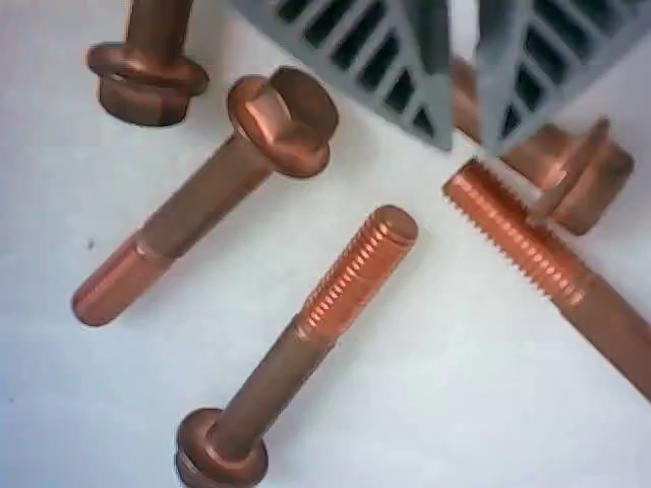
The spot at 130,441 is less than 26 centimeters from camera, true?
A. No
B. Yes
B
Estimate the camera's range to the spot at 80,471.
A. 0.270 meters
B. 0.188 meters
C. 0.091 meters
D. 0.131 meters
D
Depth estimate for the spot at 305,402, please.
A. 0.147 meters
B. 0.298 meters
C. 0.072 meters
A
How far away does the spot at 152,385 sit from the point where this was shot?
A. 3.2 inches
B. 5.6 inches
B
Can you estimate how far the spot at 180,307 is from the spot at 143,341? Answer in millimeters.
15 millimeters
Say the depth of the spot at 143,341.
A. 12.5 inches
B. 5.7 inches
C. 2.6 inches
B
